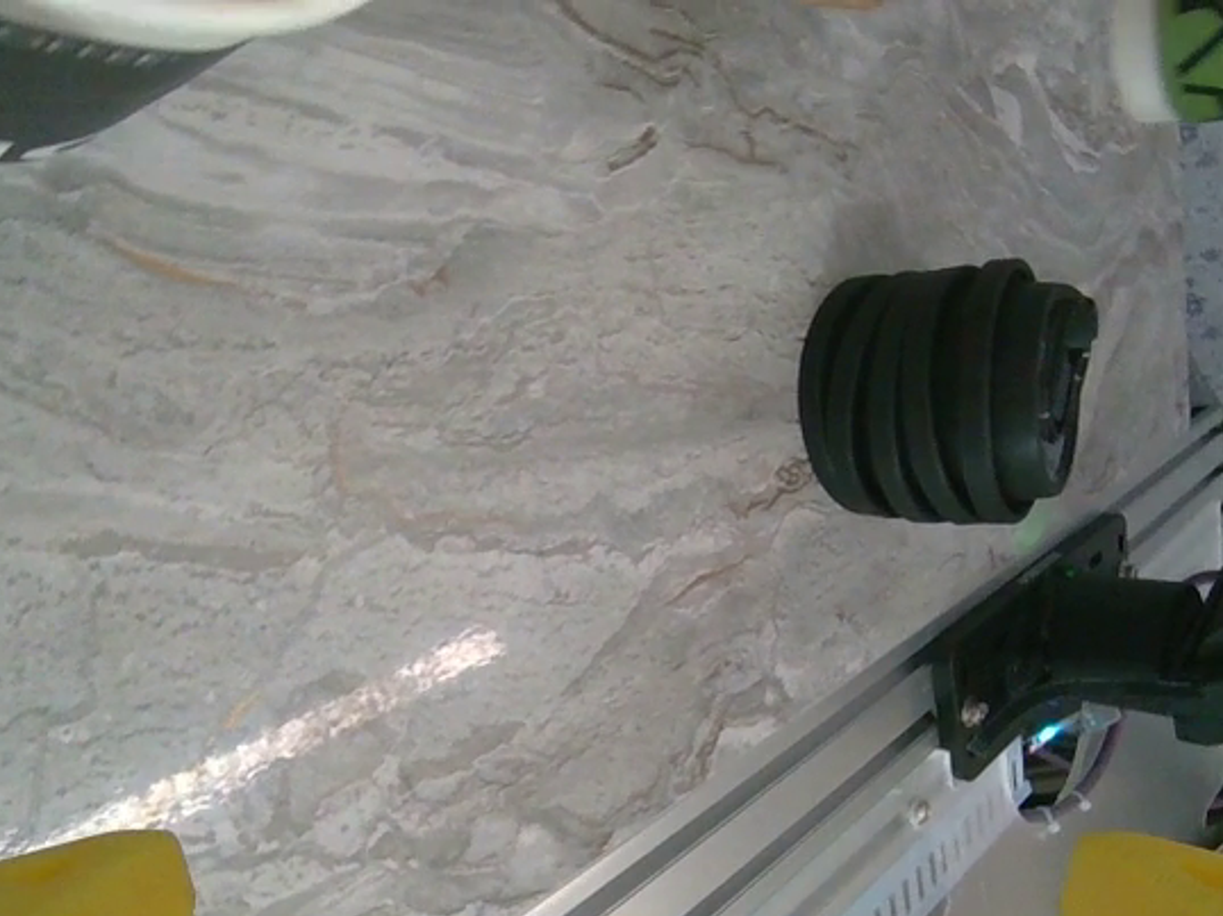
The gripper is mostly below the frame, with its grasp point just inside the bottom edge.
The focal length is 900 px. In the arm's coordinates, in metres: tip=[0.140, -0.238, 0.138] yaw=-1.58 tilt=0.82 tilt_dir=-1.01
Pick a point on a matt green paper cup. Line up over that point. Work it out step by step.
Matt green paper cup: at (1194, 57)
Spot straight below the gripper: (218, 692)
Gap right in the image ~ 0.261 m
Gap up in the image ~ 0.179 m
Image right, in the arm's axes = (cos(yaw), sin(yaw)) = (cos(-1.58), sin(-1.58)) = (-0.009, -1.000)
Image up, in the arm's axes = (-sin(yaw), cos(yaw)) = (1.000, -0.009)
Move = gap right * image right + gap up * image up = 0.261 * (-0.009, -1.000) + 0.179 * (1.000, -0.009) = (0.177, -0.263) m
Target = tip + move = (0.140, -0.238) + (0.177, -0.263) = (0.317, -0.501) m
Distance to move = sqrt(0.177**2 + (-0.263)**2) = 0.317 m
Already lined up (within 0.02 m)? 0.317 >= 0.02, so no
